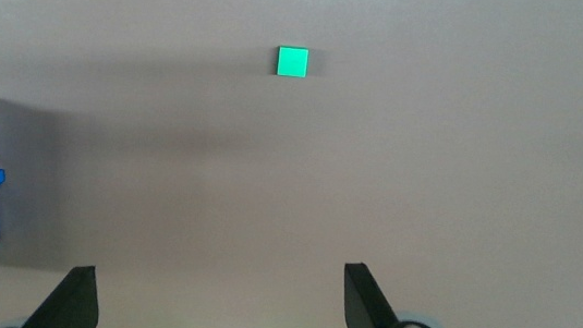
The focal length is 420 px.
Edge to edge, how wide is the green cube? About 0.036 meters.
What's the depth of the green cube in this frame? Around 0.533 meters.
